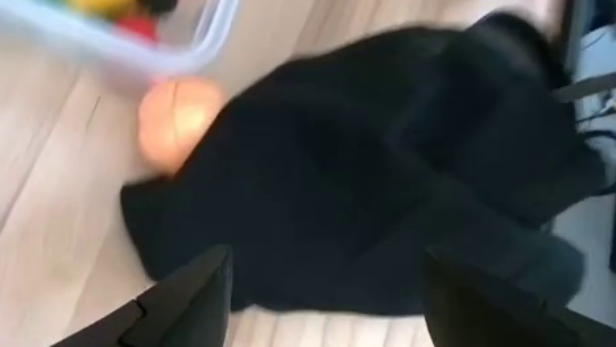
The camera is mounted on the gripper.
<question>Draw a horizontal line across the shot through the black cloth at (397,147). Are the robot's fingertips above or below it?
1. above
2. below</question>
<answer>2</answer>
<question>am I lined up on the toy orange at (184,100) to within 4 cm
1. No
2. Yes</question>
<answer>1</answer>
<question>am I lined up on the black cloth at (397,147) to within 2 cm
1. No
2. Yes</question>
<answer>1</answer>
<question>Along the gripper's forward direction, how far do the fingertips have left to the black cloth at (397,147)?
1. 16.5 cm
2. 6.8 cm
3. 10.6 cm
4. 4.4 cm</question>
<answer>3</answer>
